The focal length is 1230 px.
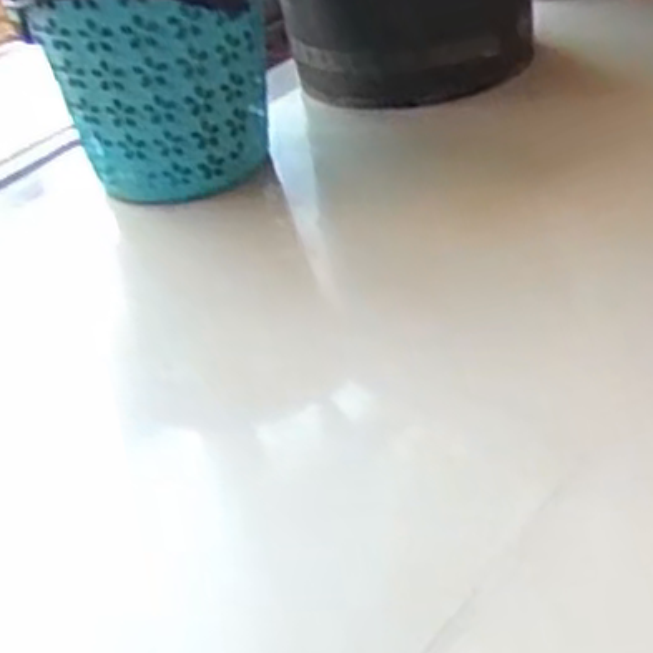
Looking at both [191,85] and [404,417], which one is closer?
[191,85]

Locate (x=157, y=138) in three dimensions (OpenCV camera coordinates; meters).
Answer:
(-0.173, -0.192, 1.292)

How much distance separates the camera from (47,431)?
1.318 meters

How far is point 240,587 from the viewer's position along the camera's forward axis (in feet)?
4.731

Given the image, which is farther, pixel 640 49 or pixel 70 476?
pixel 640 49

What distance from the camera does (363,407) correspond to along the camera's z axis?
1.467 meters

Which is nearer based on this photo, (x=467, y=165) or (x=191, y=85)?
(x=191, y=85)

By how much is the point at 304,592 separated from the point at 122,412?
0.317m

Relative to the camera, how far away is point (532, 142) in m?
1.435

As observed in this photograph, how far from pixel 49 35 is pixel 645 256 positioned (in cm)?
73.4

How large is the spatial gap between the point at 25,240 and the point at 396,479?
1.690 feet

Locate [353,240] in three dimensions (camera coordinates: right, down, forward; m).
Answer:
(0.031, -0.099, 1.419)

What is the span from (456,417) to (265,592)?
0.311m

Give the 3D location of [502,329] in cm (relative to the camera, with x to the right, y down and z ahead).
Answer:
(21.5, 0.4, 149.9)

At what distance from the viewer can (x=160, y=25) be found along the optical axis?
1.218 m

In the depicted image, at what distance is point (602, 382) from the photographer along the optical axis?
151.8cm

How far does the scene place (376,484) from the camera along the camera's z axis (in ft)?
4.887

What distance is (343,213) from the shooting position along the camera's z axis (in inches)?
55.09

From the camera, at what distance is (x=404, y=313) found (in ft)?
4.821

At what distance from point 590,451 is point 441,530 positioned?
216 millimetres

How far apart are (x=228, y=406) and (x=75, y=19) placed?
1.465ft
